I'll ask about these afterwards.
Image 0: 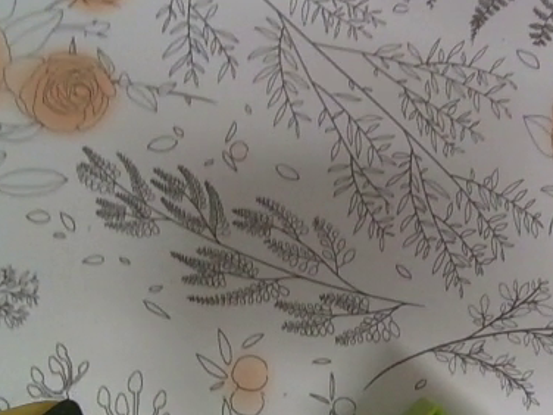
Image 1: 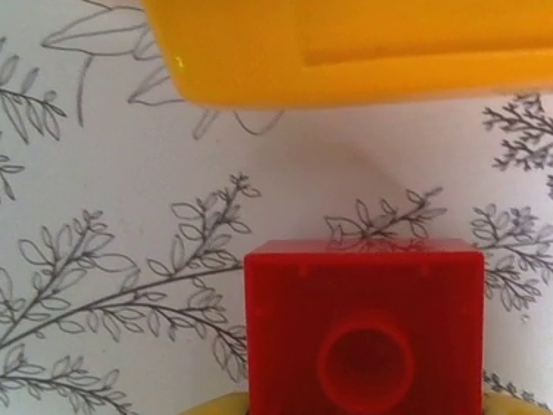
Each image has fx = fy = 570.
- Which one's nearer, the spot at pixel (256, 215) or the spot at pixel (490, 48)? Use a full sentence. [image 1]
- Looking at the spot at pixel (256, 215) and the spot at pixel (490, 48), what sits nearer the lens is the spot at pixel (490, 48).
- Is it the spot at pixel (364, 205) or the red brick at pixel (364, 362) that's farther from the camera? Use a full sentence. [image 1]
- Looking at the spot at pixel (364, 205) and the red brick at pixel (364, 362), the one further back is the spot at pixel (364, 205).
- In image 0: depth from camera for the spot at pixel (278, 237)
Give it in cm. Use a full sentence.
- The spot at pixel (278, 237) is at a depth of 17.7 centimeters.
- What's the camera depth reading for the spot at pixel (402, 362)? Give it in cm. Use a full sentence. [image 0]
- The scene depth at the spot at pixel (402, 362) is 16.8 centimeters.
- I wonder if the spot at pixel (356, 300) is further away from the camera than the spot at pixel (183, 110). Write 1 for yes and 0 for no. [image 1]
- 0
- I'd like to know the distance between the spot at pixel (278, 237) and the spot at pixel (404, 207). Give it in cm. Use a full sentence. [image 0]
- From the spot at pixel (278, 237) to the spot at pixel (404, 207) it is 4.0 centimeters.
